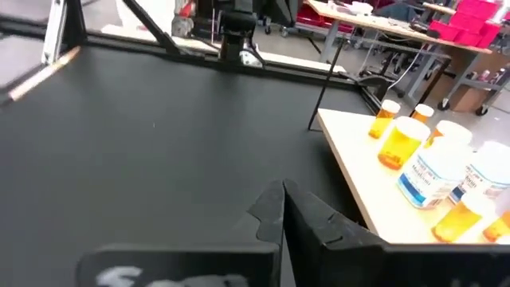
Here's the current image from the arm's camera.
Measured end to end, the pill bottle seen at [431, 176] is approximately 9 centimetres.
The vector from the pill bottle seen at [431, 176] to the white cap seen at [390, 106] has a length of 15 centimetres.
